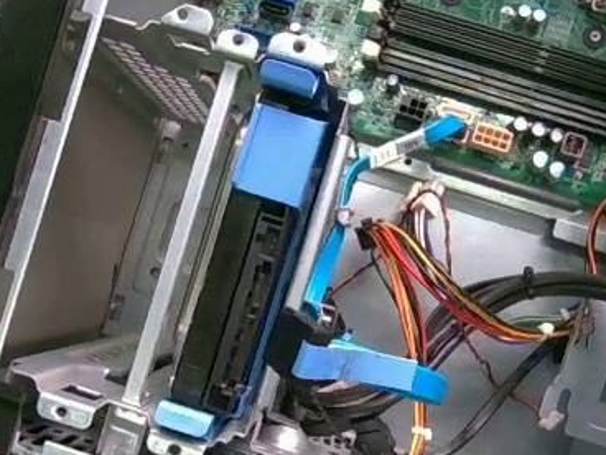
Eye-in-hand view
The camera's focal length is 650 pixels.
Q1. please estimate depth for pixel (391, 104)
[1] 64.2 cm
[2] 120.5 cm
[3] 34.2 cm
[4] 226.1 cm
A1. 3

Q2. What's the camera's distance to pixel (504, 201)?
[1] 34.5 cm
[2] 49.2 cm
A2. 1

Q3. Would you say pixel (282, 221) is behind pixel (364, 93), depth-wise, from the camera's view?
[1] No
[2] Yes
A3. 1

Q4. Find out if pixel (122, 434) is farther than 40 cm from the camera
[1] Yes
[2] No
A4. 2

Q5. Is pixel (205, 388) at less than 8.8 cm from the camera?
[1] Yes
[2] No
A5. 2

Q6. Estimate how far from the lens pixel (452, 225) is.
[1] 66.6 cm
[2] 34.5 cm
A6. 2

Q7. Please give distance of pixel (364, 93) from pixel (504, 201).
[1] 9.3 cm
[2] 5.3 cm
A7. 1

